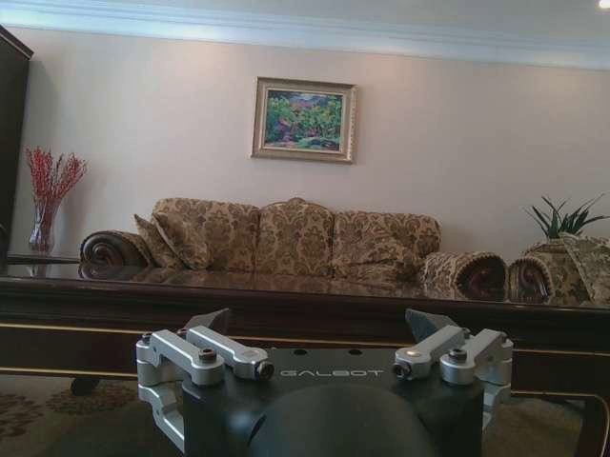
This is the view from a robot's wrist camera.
I'm about to grab the framed painting @ x=306, y=118. How wide is it, in feet? Return JSON.
Answer: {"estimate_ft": 2.5}
How far away from the viewer does the framed painting @ x=306, y=118 sit, in feet? Return JSON.
Answer: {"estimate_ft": 9.5}
